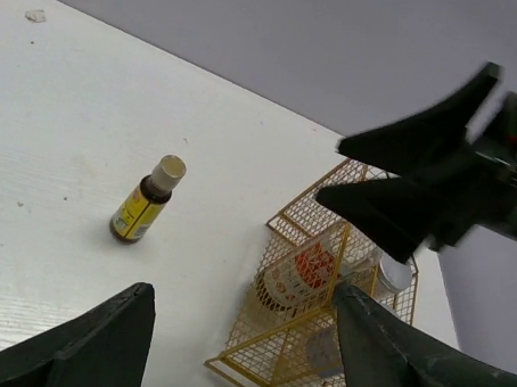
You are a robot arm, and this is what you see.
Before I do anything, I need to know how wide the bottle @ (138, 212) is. Approximately 3.5 centimetres
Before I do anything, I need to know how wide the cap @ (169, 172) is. Approximately 2.8 centimetres
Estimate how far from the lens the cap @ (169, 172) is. Approximately 45.0 centimetres
